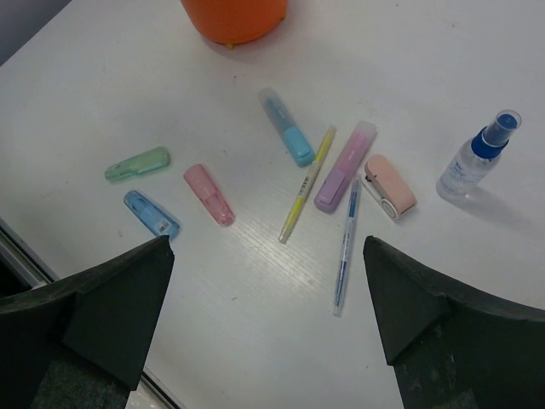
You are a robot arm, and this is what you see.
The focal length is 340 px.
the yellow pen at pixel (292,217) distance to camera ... 37.1 cm
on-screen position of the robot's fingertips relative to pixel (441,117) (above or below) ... below
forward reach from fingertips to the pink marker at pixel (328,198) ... 15.5 cm
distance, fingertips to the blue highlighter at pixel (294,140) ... 26.0 cm
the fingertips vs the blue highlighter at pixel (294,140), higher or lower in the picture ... lower
